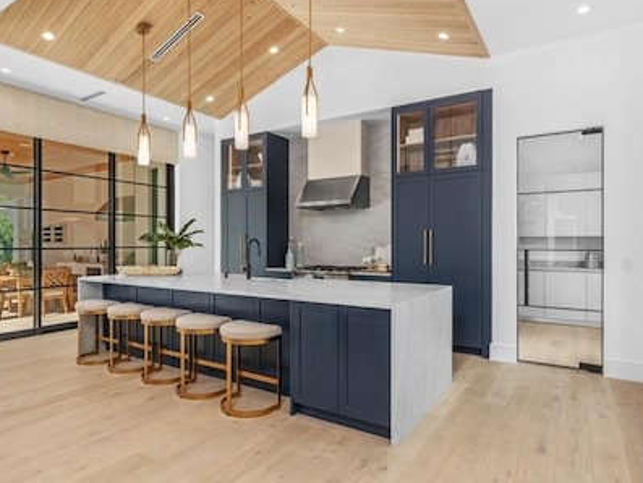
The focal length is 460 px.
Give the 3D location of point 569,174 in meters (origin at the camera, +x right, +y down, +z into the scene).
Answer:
(2.32, -0.63, 4.45)

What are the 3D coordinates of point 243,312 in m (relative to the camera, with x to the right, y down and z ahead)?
(-0.65, 0.58, 3.71)

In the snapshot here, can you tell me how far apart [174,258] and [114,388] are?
85.8 inches

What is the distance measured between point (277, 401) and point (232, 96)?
14.5 ft

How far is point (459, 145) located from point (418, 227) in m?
0.98

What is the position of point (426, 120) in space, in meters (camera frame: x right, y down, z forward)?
(1.15, -1.34, 5.15)

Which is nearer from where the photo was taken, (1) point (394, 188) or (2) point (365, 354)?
(2) point (365, 354)

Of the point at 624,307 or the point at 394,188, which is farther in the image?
the point at 394,188

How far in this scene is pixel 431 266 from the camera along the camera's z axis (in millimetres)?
5099

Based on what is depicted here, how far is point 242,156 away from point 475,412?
4.85 meters

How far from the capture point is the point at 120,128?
21.3ft

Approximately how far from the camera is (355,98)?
5.65 meters

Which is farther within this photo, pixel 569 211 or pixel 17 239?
pixel 17 239

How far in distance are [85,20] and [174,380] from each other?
3.34 m

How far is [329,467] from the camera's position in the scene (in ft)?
7.99

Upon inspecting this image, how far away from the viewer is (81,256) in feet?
20.3

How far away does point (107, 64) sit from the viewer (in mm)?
4863

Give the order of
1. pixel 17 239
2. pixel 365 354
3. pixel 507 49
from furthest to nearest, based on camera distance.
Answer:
pixel 17 239 → pixel 507 49 → pixel 365 354

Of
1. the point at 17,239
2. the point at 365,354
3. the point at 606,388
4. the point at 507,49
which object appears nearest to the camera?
the point at 365,354

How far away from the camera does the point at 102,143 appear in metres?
6.25

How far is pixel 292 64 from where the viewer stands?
5.75 meters

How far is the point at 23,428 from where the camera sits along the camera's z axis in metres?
2.83

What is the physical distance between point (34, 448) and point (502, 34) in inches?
192
